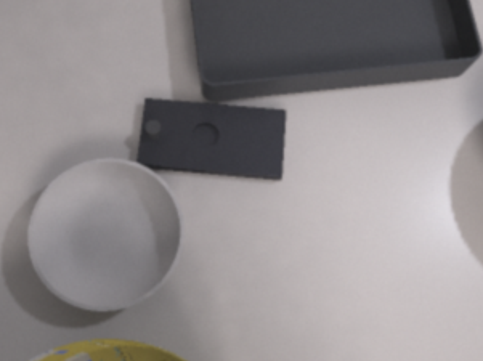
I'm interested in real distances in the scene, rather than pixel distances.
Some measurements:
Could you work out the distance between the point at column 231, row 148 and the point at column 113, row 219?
approximately 11.1 centimeters
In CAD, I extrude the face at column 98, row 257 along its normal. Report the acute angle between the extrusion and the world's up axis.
approximately 0 deg
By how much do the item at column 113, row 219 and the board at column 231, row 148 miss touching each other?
approximately 1.3 centimeters
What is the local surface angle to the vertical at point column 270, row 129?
approximately 90 deg
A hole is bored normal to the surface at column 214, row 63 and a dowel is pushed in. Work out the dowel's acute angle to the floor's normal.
approximately 0 deg
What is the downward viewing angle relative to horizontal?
approximately 71 deg
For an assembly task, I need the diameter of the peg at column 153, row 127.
approximately 1.2 centimeters
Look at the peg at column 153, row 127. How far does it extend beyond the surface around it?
approximately 1.0 centimeters
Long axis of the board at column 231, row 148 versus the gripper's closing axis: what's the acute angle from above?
approximately 7 deg
